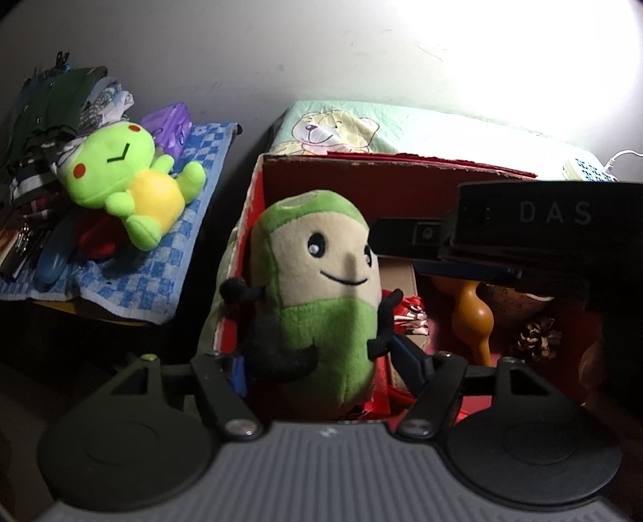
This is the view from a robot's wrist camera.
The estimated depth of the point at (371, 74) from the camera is 19 in.
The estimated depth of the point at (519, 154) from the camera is 18 in.
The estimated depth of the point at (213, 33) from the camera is 16 in.
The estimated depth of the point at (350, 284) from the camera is 6 in.
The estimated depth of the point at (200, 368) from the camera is 3 in.
